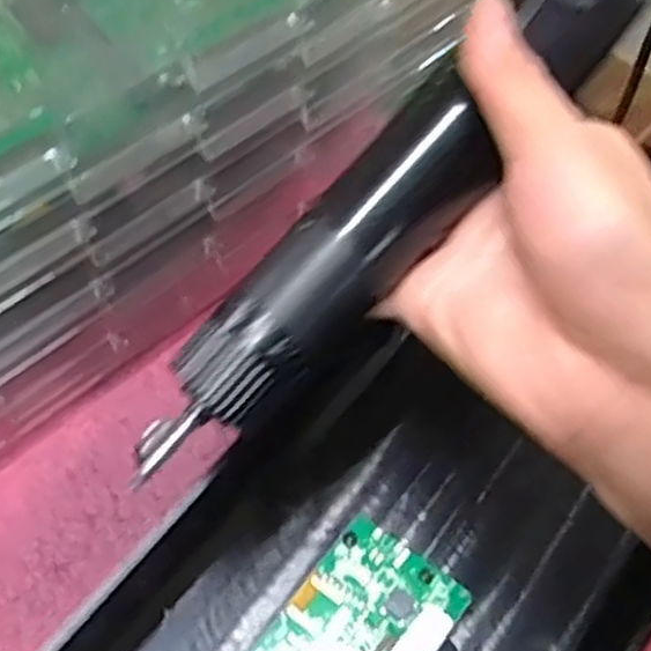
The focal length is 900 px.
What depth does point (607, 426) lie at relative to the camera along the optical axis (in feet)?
0.763

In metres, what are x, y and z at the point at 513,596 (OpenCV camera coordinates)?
(0.065, 0.093, 0.308)

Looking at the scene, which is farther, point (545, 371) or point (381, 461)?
point (381, 461)

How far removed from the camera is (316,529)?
0.319 m

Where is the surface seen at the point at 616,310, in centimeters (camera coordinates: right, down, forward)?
(7.2, -0.4, 22.1)

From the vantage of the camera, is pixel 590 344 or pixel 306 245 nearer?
pixel 590 344

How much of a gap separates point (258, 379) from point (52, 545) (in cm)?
11.3

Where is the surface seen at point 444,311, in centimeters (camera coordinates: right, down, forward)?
(3.5, -0.4, 26.2)

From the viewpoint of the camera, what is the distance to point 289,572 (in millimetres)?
310

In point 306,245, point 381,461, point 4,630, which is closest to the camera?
point 306,245

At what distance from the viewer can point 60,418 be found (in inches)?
13.35

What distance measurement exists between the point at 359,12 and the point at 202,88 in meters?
0.085

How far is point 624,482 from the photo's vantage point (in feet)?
0.788

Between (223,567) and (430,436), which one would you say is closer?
(223,567)

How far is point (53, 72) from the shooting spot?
31.4cm

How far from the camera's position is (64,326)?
32.0 centimetres

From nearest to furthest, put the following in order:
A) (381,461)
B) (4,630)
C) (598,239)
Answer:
(598,239) → (4,630) → (381,461)

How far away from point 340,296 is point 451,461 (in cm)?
10.0

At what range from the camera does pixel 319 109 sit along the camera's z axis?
354mm

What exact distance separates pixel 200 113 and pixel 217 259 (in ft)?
0.224

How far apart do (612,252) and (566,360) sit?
0.104ft

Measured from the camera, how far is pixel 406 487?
32.9 cm

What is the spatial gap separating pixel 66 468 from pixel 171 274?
8.3cm
